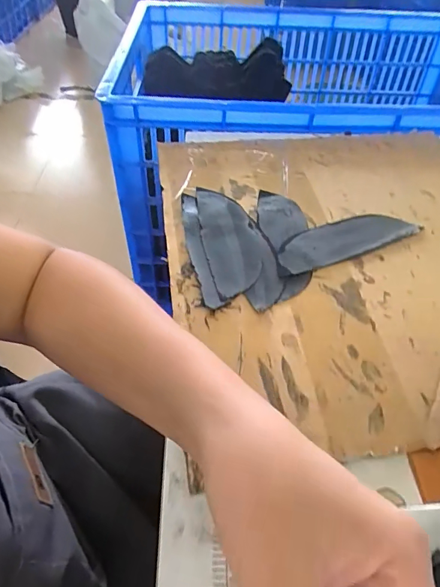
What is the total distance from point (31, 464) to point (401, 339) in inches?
12.74

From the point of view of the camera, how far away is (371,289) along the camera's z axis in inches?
13.63

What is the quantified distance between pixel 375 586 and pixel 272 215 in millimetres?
323

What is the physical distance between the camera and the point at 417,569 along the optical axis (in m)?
0.127

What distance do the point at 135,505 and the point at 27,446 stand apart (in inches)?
4.55

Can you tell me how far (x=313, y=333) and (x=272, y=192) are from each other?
18.0cm

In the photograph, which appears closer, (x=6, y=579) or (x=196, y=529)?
(x=196, y=529)

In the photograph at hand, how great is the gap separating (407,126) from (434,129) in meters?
0.036

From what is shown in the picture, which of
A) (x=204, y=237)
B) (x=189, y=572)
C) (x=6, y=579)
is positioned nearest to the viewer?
(x=189, y=572)

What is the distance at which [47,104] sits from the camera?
7.576 ft

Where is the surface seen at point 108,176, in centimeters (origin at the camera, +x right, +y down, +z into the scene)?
(-69.9, -73.5, 262.0)

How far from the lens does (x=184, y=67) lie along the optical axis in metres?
0.869

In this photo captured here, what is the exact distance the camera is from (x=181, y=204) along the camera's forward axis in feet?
1.364

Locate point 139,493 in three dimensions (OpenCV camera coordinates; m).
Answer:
(-0.078, 0.195, 0.407)

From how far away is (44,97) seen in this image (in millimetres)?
2242

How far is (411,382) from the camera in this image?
28.8 cm

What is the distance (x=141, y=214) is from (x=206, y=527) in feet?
1.647

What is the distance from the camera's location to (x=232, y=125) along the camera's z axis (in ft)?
1.768

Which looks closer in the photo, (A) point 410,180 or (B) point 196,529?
(B) point 196,529

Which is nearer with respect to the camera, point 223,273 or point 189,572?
point 189,572

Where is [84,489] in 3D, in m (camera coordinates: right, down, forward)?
(-0.131, 0.190, 0.405)

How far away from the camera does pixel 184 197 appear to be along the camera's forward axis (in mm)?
417

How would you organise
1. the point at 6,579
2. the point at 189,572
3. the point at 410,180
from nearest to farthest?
the point at 189,572 < the point at 6,579 < the point at 410,180
